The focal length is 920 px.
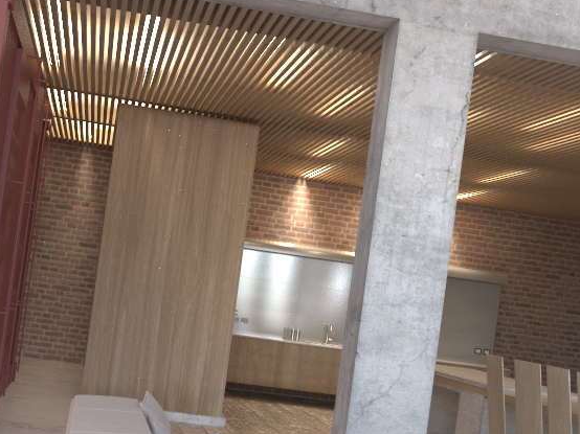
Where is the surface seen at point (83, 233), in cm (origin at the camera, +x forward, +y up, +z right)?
(1318, -24, -301)

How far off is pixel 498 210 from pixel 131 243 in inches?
279

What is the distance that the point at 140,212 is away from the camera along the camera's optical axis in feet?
31.0

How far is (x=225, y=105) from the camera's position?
9.35 meters

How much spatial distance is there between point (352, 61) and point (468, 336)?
7633mm

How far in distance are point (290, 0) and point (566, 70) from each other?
2.15 m

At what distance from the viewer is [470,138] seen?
9.46 m

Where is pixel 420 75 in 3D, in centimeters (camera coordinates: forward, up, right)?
(600, 89, 82)

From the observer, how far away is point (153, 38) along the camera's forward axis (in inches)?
315

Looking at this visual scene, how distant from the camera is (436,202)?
5971 mm

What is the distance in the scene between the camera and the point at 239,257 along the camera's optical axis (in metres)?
9.62

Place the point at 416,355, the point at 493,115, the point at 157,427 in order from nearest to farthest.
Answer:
the point at 157,427, the point at 416,355, the point at 493,115

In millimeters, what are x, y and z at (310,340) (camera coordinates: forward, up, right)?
(13360, -1802, 295)

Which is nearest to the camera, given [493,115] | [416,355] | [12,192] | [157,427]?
[157,427]

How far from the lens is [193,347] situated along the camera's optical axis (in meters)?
9.46

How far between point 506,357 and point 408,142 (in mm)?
9252

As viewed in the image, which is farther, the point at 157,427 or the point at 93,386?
the point at 93,386

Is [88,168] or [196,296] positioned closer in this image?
[196,296]

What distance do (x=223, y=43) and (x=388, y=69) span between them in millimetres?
1534

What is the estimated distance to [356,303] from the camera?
596 cm

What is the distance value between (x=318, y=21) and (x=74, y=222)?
7789 millimetres

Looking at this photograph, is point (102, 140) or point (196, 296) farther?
point (102, 140)

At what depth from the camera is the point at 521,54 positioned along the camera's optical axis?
648cm
